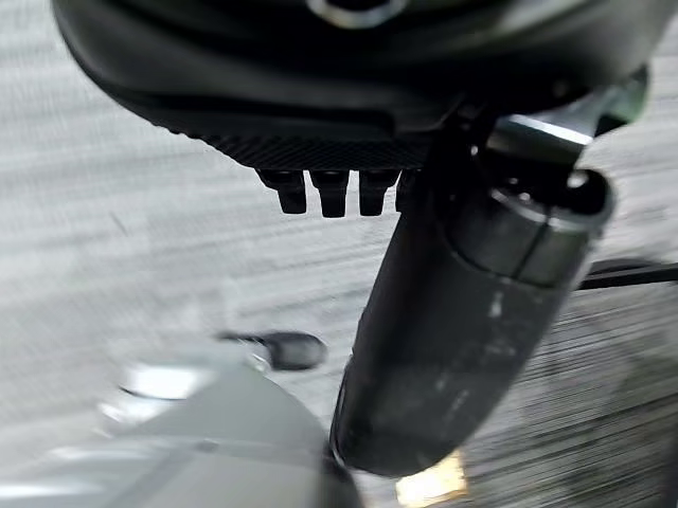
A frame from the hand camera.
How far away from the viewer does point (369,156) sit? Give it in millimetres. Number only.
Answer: 74
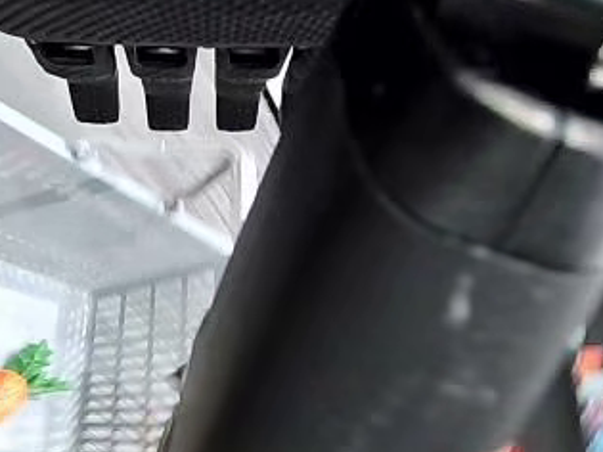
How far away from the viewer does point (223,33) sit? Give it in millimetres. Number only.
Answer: 91
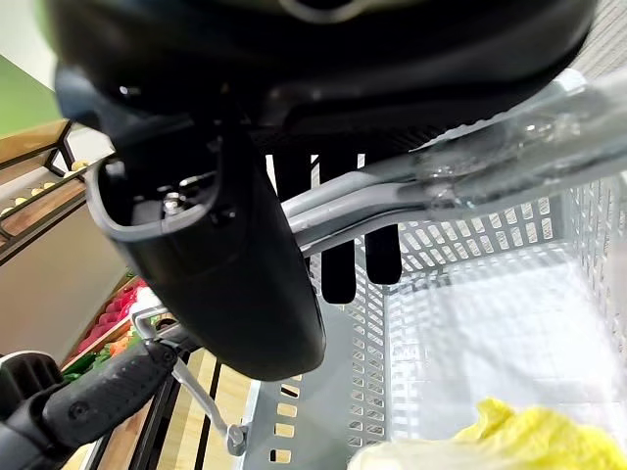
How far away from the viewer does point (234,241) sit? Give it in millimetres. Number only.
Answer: 59
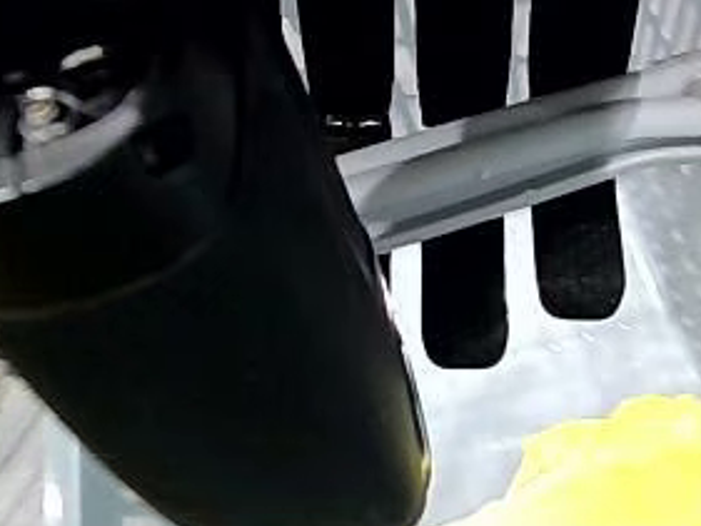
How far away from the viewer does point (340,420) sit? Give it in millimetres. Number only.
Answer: 75
